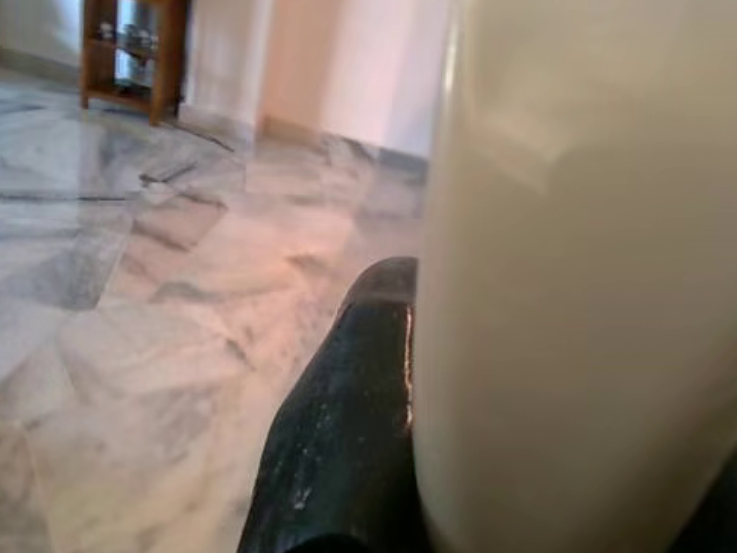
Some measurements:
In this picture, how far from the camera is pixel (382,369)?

About 0.07 metres from the camera.

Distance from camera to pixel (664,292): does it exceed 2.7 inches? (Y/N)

N

